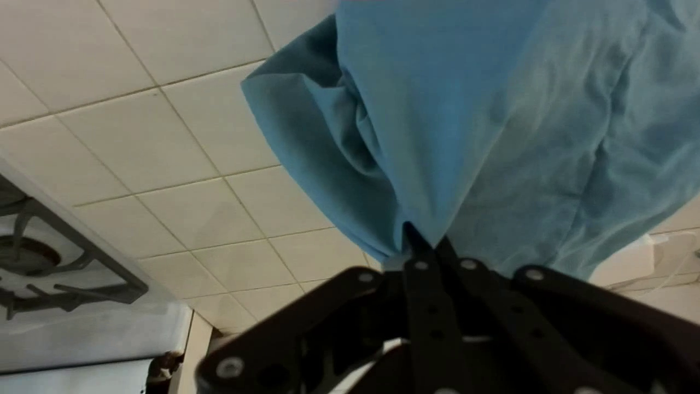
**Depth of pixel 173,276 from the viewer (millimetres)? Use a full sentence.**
Pixel 173,276 is at a depth of 589 millimetres.

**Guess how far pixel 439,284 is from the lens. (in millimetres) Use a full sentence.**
Relative to the camera, pixel 439,284 sits at a depth of 115 millimetres.

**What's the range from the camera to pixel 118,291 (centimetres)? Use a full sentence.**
In this image, the depth of pixel 118,291 is roughly 61.7 centimetres.

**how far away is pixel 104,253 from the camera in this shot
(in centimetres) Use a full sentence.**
From where the picture was taken, pixel 104,253 is about 54.7 centimetres away.

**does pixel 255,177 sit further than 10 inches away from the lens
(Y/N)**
Y

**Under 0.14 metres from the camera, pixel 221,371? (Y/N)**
Y

